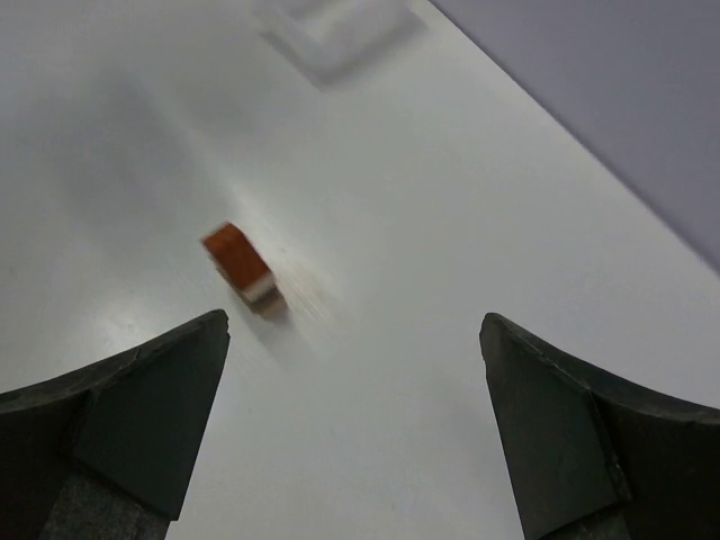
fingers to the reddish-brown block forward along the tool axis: 161 mm
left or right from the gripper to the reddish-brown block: Left
